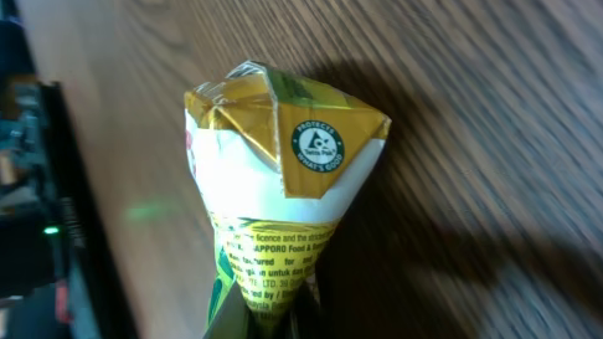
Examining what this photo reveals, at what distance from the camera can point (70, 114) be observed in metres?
0.344

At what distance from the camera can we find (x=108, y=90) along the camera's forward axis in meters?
0.269

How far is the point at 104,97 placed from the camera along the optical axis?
0.910 feet

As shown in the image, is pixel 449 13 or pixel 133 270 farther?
pixel 133 270

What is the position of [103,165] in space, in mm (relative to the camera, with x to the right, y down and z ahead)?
(-153, -3, 299)

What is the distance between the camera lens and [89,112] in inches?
11.99

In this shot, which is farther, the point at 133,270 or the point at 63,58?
the point at 63,58

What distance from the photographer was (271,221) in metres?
0.075

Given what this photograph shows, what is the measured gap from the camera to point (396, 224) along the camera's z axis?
11.9 centimetres

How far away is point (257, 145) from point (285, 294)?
29 millimetres

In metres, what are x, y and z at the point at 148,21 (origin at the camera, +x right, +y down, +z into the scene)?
(-0.085, -0.081, 0.212)

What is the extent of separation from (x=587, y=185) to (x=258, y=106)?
68 mm

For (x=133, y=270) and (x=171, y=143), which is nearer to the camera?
(x=171, y=143)

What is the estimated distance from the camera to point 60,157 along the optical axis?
0.328 m

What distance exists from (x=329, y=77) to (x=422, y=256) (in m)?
0.060

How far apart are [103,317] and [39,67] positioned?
0.929 ft

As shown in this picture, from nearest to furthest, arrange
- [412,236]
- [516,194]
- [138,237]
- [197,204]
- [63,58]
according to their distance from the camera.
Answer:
[516,194]
[412,236]
[197,204]
[138,237]
[63,58]

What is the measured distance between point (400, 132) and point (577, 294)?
0.053 meters

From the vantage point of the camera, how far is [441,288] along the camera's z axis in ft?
0.368

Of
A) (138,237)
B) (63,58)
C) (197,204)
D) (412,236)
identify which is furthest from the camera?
(63,58)

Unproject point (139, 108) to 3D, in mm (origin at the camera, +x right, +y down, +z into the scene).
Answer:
(-99, -37, 237)

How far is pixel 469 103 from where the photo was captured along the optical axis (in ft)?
0.325
